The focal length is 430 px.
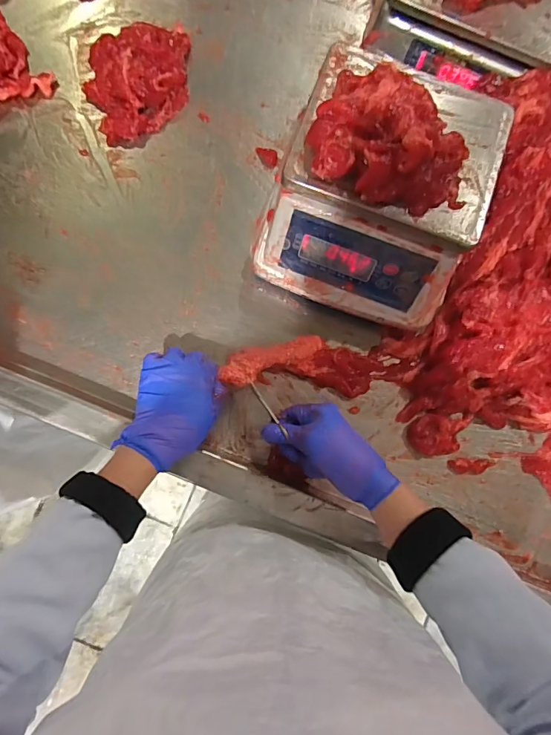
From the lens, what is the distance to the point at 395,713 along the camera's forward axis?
187mm

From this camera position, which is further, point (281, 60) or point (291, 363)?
point (281, 60)

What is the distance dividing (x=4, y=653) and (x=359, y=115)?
1.709 feet

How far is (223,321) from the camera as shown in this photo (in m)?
0.560

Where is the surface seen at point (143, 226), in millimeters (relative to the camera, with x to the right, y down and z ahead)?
(-174, -186, 569)

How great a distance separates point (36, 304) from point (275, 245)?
312 mm

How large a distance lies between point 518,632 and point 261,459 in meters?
0.301

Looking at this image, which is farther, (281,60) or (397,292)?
(281,60)

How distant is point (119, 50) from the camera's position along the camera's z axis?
1.829 feet

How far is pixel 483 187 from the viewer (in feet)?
1.444

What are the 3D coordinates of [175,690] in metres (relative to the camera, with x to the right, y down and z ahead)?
(-0.044, 0.142, 0.190)

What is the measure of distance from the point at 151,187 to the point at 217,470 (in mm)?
384

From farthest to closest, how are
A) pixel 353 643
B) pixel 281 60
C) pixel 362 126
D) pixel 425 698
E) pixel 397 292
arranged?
pixel 281 60 > pixel 397 292 > pixel 362 126 > pixel 353 643 > pixel 425 698

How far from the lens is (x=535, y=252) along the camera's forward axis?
546 millimetres

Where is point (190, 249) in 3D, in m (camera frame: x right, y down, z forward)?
(-0.113, -0.156, 0.570)

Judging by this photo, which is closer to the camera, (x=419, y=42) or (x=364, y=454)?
(x=364, y=454)

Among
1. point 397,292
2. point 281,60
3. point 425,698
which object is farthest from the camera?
point 281,60

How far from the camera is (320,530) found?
1.611ft

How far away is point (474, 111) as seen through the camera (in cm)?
45.3

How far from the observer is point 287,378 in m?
0.549

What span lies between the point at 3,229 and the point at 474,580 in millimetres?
653

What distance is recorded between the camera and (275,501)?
1.617 ft

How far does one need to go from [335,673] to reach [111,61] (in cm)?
68.9
